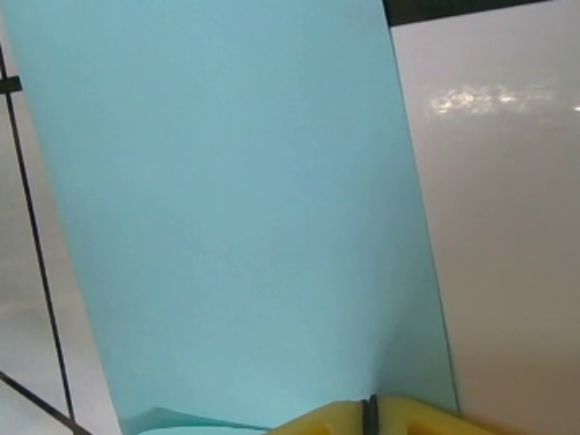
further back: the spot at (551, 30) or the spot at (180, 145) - the spot at (180, 145)
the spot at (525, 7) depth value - 64 mm
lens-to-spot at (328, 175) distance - 92 mm
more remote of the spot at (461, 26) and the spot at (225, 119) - the spot at (225, 119)
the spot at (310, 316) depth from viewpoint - 102 mm
